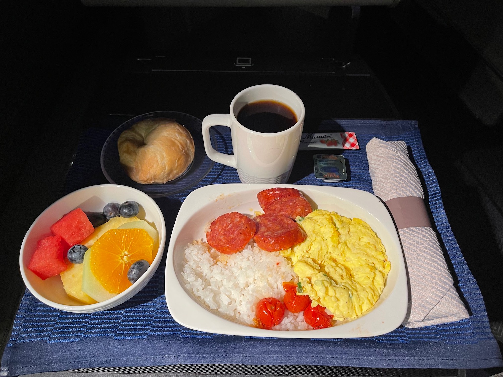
Q1. What's the range from the camera to the breakfast plate with rice and eggs at pixel (285, 262)?
A1. 377 millimeters.

Q2. Any idea how far the white ceramic bowl at pixel (86, 204) is from the breakfast plate with rice and eggs at pixel (285, 262)?
A2. 199 millimeters.

Q3. From the camera, how far is the scrambled egg at pixel (339, 264)?
A3. 380 millimeters.

